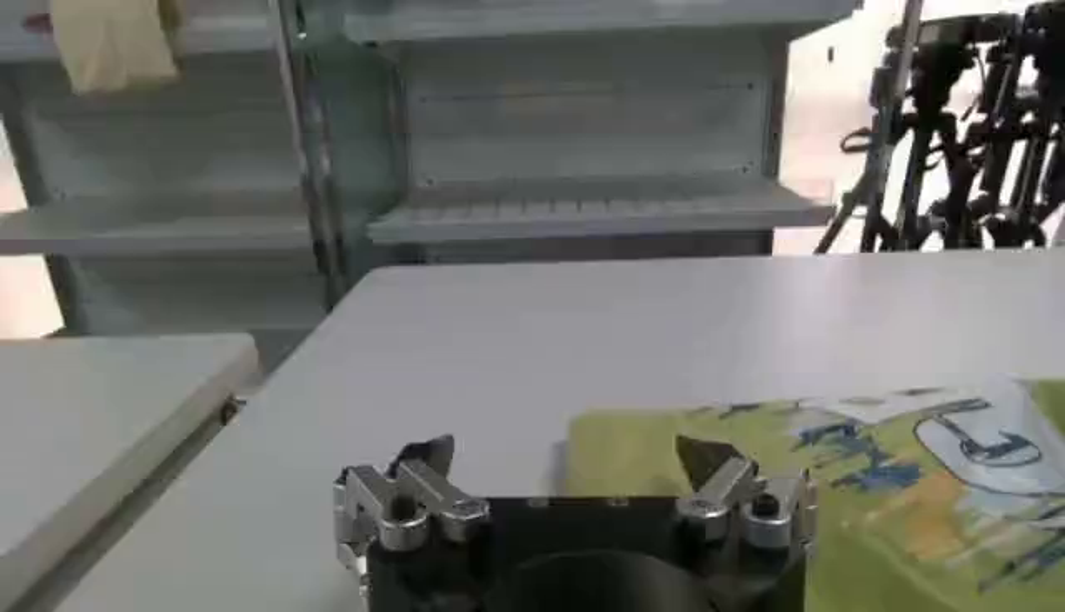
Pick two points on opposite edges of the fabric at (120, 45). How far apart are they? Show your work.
Real size: about 18.3 cm
Opposite edges: (58, 47), (168, 44)
Apparent size = sqrt((168 - 58)^2 + (47 - 44)^2) = 110 px
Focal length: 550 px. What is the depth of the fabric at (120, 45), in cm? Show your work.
Depth = focal length * real size / apparent size = 550 * 18.3 / 110 = 91.5 cm
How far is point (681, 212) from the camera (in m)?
1.06
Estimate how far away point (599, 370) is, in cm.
38.4
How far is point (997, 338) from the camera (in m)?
0.40
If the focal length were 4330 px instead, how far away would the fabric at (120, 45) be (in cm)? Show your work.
Depth = focal length * real size / apparent size = 4330 * 18.3 / 110 = 720.4 cm
